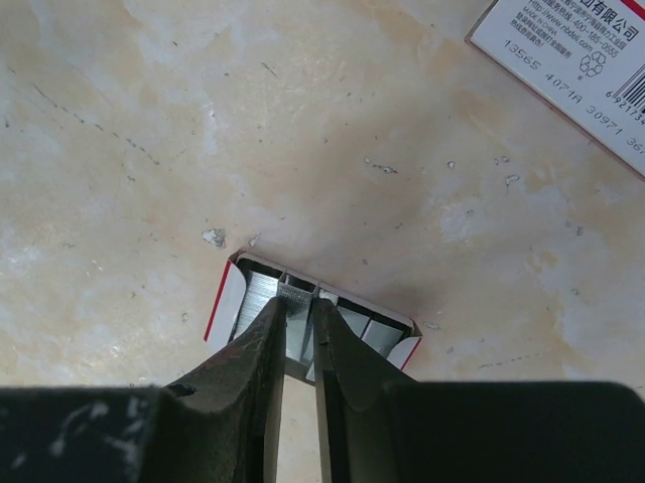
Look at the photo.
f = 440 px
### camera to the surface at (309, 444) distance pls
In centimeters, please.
19.3 cm

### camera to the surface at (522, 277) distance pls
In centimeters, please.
14.8 cm

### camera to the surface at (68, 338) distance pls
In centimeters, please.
18.8 cm

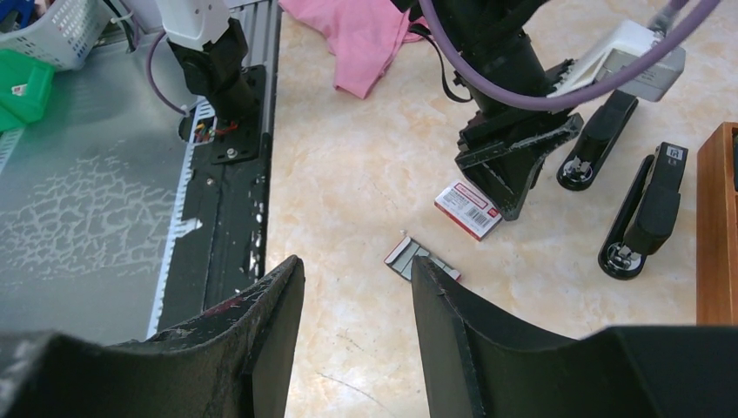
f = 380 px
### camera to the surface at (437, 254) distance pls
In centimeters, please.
40.3 cm

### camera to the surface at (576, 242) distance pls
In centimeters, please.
38.1 cm

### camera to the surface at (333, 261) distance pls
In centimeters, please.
42.4 cm

